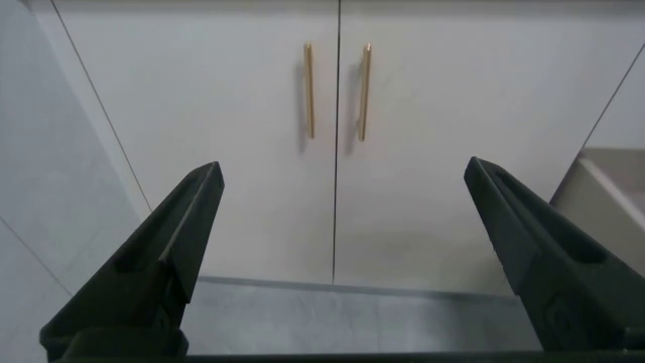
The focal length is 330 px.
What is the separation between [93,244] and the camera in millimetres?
590

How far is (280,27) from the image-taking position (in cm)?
43.7

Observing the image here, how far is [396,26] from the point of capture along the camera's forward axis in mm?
426

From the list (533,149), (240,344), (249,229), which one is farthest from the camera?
(240,344)

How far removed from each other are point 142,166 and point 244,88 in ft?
0.900

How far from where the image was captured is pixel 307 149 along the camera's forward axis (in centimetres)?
56.8

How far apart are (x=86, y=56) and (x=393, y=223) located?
0.597m

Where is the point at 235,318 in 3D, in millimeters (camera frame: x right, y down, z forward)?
(-235, 365, 899)

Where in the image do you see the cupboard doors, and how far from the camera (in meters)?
(252, 202), 0.662 meters

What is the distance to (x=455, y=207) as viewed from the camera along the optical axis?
63.4 cm

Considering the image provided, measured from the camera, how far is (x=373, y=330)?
867 millimetres

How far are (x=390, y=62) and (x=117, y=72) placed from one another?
16.02 inches

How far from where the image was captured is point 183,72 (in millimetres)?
488

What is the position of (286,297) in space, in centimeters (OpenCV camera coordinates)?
(-9.8, 32.2, 94.0)

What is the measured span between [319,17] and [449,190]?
0.376 metres

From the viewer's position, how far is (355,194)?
630 millimetres

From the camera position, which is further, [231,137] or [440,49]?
[231,137]

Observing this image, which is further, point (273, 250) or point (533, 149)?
point (273, 250)
